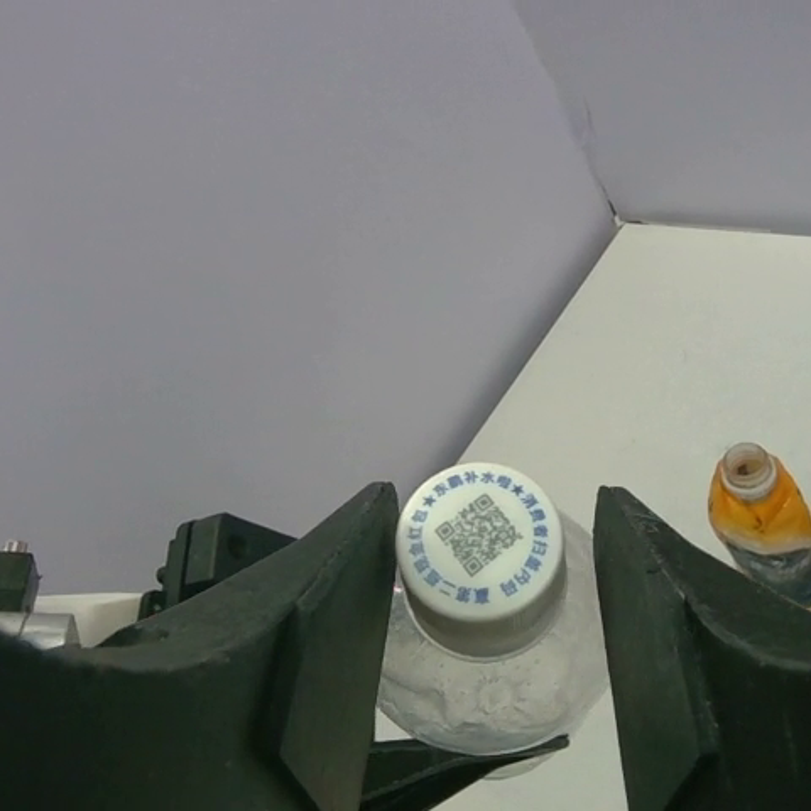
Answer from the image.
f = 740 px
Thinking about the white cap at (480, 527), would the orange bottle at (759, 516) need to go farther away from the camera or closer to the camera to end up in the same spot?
Closer.
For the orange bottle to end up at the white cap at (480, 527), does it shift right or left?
Left.
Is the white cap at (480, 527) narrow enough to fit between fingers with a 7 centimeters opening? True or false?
True.
